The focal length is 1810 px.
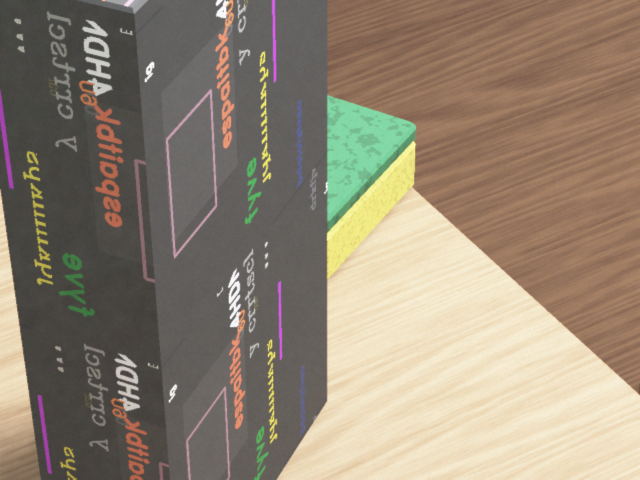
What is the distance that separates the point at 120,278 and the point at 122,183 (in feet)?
0.087

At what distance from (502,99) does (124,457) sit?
4.674 feet

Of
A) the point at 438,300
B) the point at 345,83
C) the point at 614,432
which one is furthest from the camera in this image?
the point at 345,83

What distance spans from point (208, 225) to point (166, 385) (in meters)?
0.037

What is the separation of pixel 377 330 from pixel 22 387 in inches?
4.24

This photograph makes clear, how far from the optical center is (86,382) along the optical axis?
16.42 inches

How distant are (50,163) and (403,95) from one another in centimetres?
145.9

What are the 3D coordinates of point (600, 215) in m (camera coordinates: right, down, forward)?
(0.259, -0.023, 1.669)

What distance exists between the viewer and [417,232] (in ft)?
1.925

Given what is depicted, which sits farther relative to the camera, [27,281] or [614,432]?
[614,432]

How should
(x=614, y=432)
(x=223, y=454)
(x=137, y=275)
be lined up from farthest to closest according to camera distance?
(x=614, y=432), (x=223, y=454), (x=137, y=275)

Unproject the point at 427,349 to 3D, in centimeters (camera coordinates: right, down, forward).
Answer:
(3.2, 3.3, 54.2)

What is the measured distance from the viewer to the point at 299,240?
466mm

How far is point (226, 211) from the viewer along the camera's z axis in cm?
41.5

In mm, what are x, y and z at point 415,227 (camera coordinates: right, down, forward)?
(31, -4, 589)

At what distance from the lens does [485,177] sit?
1716 millimetres

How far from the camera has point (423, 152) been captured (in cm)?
174.8

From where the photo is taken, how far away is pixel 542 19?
6.367ft

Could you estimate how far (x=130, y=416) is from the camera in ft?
1.370

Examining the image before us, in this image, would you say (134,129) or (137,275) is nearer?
(134,129)

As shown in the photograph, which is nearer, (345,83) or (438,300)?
(438,300)

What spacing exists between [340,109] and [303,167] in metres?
0.145

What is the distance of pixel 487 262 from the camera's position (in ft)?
1.885
